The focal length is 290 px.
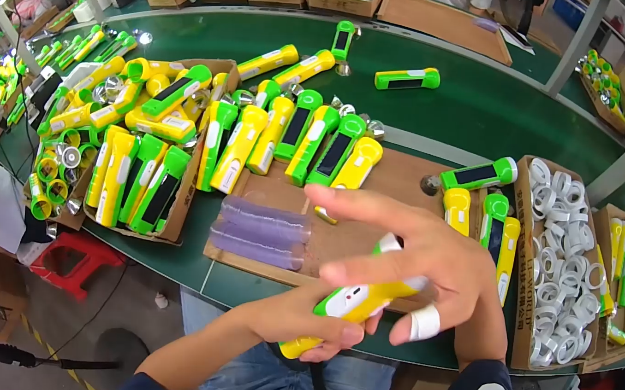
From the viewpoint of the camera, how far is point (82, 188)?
44.0 centimetres

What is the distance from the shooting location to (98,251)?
972 millimetres

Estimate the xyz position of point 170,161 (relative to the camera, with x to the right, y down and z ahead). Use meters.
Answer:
(-0.235, -0.056, 0.432)

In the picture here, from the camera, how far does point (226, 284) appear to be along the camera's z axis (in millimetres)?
503

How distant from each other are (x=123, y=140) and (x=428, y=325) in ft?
1.637

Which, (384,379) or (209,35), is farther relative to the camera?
(209,35)

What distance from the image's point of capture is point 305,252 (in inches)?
18.35

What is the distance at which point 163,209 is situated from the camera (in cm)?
44.1

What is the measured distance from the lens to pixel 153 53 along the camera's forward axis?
106.0 centimetres

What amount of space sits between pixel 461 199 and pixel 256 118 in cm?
40.0

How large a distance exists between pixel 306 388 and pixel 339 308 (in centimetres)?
36.8

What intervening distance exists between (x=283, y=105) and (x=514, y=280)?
0.583 metres

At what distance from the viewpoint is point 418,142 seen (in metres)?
0.545

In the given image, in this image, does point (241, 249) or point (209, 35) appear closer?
point (241, 249)

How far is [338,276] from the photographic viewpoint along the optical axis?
15.2 cm

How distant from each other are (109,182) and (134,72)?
22.9 centimetres

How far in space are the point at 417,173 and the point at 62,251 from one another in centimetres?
165.8

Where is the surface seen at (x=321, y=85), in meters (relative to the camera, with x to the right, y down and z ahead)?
(0.026, -0.270, 0.665)

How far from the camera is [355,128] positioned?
0.524 meters

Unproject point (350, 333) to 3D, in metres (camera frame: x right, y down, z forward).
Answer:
(0.031, 0.109, 0.205)
